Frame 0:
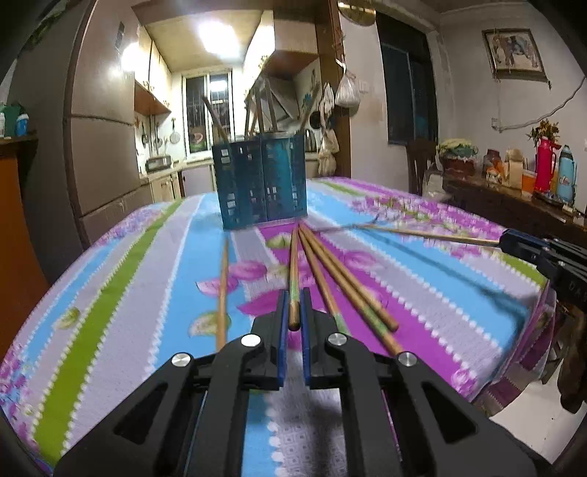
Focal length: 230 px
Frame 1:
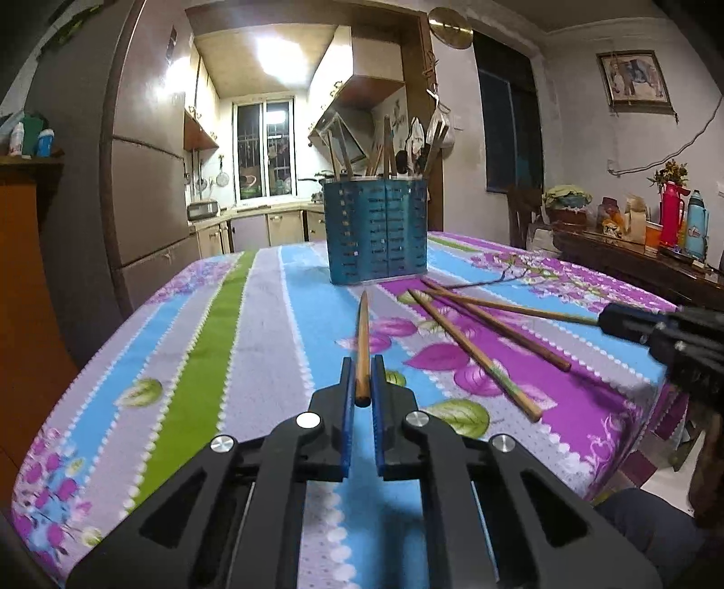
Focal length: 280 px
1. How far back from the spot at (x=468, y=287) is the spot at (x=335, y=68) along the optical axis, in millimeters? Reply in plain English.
About 1242 millimeters further away.
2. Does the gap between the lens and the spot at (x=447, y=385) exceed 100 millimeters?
yes
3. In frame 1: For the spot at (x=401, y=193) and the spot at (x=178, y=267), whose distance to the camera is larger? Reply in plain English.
The spot at (x=178, y=267), by depth.
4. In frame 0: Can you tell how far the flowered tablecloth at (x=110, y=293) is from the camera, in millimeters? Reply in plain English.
About 188 millimeters from the camera.
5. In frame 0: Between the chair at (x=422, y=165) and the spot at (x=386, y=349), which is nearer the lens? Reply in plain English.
It looks like the spot at (x=386, y=349) is nearer.
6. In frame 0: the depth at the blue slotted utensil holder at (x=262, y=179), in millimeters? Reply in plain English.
About 333 millimeters from the camera.
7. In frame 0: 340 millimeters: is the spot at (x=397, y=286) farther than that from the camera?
no
